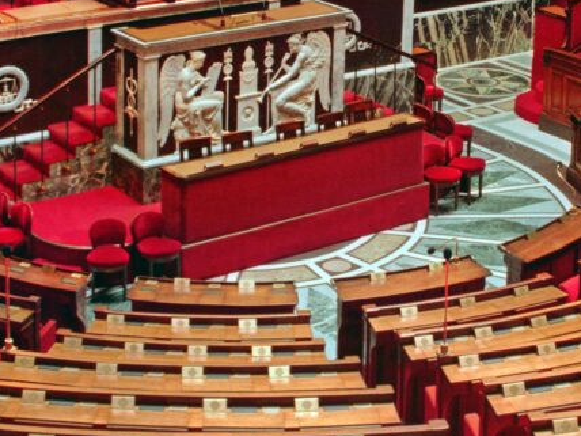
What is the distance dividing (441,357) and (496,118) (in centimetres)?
644

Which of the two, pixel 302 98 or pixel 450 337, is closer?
pixel 450 337

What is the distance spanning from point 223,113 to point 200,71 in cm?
37

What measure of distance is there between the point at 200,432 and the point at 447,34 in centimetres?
872

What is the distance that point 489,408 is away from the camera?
18.5 ft

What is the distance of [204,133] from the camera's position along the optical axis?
33.9ft

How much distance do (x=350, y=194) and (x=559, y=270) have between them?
1.95 meters

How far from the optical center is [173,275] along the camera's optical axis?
366 inches

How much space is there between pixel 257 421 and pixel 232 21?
5.06 metres

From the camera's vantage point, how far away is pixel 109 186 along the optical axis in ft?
34.1

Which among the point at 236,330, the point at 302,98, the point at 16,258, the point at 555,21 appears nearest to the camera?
the point at 236,330

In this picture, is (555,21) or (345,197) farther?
(555,21)

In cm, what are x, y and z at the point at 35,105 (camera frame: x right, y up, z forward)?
(-158, 71, 992)

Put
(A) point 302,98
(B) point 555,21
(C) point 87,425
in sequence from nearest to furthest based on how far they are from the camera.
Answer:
(C) point 87,425, (A) point 302,98, (B) point 555,21

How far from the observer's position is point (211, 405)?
5852 millimetres

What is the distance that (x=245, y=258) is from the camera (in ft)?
31.6

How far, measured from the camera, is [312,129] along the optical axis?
10799 mm

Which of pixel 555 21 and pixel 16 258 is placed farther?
pixel 555 21

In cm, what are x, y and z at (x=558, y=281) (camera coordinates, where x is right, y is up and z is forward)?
(146, -35, 849)

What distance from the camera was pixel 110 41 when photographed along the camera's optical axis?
419 inches

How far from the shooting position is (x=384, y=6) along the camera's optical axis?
39.8ft

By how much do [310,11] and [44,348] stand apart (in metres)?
3.91

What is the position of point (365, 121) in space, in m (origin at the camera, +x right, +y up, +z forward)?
(0.50, 0.64, 10.35)
